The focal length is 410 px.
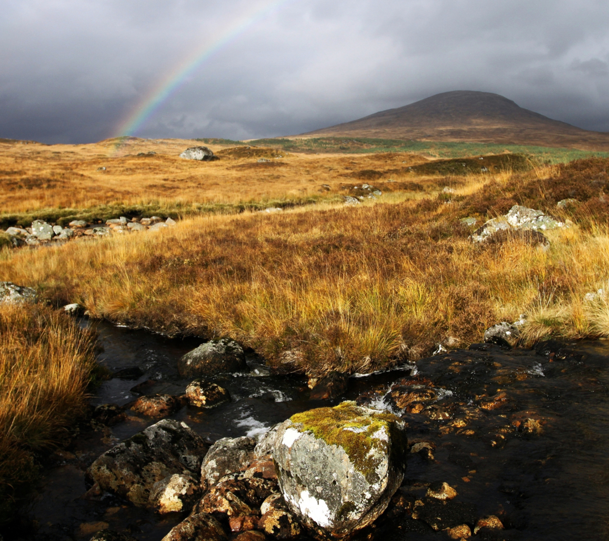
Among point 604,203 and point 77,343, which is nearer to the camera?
point 77,343

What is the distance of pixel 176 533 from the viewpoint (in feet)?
8.48

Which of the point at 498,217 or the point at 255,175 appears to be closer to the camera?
the point at 498,217

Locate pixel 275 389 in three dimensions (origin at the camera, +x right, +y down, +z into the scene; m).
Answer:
(-0.39, 1.61, 5.54)

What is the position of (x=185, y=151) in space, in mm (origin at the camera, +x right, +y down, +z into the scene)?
(-17902, -18030, 61812)

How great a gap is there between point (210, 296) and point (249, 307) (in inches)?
44.5

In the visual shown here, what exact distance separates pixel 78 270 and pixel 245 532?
11258 millimetres

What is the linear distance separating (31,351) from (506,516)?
212 inches

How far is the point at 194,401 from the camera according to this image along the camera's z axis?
5.20 m

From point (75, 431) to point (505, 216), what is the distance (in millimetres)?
10386

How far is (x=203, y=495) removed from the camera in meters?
3.30

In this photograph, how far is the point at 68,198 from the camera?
28.0 metres

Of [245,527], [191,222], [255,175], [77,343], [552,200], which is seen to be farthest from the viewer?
[255,175]

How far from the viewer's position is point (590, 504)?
2.63 meters

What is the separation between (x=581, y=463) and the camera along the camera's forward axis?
3.01 m

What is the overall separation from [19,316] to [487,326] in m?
7.40

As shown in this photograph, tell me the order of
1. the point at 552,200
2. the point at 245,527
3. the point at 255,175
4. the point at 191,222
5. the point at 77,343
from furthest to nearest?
the point at 255,175 → the point at 191,222 → the point at 552,200 → the point at 77,343 → the point at 245,527

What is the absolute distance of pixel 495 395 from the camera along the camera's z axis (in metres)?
4.19

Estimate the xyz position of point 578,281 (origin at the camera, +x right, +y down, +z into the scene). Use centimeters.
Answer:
(412, 16, 616)

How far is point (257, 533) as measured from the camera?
104 inches

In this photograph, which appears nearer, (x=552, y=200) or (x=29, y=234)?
(x=552, y=200)

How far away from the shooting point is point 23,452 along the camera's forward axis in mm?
3652

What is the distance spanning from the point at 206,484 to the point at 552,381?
359 centimetres
